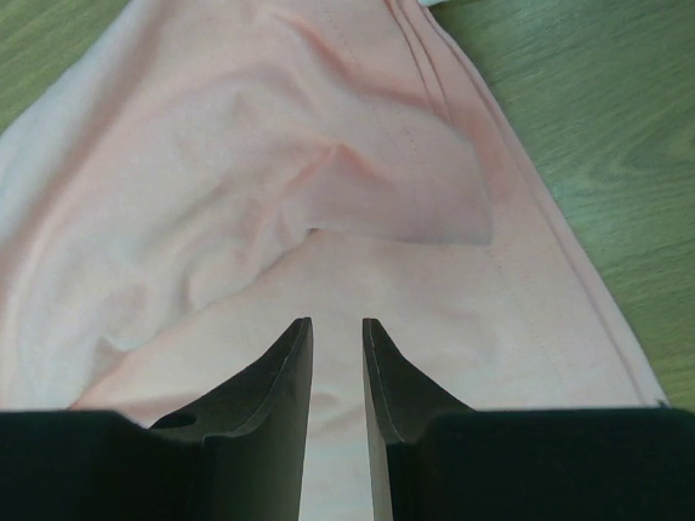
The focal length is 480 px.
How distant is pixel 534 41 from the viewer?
15.8 centimetres

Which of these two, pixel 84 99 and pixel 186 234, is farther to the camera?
pixel 186 234

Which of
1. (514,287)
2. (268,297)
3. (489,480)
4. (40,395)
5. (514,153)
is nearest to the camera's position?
(489,480)

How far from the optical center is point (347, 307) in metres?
0.21

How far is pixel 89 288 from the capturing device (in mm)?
223

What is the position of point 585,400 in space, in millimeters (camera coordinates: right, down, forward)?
(107, 63, 210)

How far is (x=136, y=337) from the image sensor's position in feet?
0.77

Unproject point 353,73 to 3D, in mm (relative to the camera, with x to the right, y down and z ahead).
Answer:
(2, -67, 172)

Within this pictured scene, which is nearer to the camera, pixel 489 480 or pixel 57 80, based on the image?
pixel 489 480

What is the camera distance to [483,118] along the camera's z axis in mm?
170

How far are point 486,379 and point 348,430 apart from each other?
76 millimetres

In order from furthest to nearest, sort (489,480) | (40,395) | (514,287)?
1. (40,395)
2. (514,287)
3. (489,480)

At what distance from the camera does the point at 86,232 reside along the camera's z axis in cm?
21.1

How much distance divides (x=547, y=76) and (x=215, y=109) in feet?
0.40

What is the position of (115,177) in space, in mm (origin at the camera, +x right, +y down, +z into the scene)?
(-97, -35, 200)

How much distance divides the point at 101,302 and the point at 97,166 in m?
0.07

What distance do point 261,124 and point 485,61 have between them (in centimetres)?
8.5

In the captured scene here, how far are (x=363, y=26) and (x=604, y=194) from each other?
106mm

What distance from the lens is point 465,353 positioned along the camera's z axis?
211mm

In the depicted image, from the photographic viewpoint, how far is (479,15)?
0.16 metres

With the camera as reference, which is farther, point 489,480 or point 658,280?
point 658,280

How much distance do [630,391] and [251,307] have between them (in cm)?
17.3

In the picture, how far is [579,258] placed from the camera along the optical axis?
0.18m
